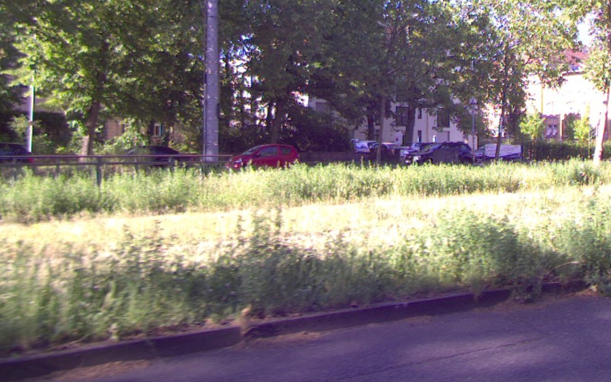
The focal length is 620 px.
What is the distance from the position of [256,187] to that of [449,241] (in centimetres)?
725

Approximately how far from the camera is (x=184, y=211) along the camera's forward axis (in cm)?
1058

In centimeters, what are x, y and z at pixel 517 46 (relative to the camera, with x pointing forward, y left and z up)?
(2786, -1009, 656)

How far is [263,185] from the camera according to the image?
12438 mm

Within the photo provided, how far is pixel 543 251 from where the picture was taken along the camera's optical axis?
5.85m

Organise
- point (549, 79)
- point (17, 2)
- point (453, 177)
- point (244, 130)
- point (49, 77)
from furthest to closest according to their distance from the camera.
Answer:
point (244, 130), point (49, 77), point (549, 79), point (17, 2), point (453, 177)

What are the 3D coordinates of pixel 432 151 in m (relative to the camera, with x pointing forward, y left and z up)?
(31.19, -6.60, 1.95)

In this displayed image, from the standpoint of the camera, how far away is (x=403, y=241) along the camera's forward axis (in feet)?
19.1

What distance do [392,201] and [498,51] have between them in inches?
820

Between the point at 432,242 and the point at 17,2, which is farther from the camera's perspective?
the point at 17,2

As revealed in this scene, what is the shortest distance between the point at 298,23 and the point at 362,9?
4.77m

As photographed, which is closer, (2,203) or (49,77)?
(2,203)

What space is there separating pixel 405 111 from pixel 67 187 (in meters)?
54.5

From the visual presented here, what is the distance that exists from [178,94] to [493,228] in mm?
32252

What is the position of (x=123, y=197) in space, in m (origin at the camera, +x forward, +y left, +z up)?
(11.20, 3.09, -0.09)

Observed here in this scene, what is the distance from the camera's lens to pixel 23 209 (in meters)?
10.4

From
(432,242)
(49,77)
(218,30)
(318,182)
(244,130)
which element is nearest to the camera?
(432,242)

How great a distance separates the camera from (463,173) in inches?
611

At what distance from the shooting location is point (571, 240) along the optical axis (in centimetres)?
580

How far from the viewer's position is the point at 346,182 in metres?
13.4

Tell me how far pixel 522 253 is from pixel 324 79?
1242 inches

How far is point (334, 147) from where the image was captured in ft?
146

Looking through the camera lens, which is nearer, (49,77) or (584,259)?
(584,259)
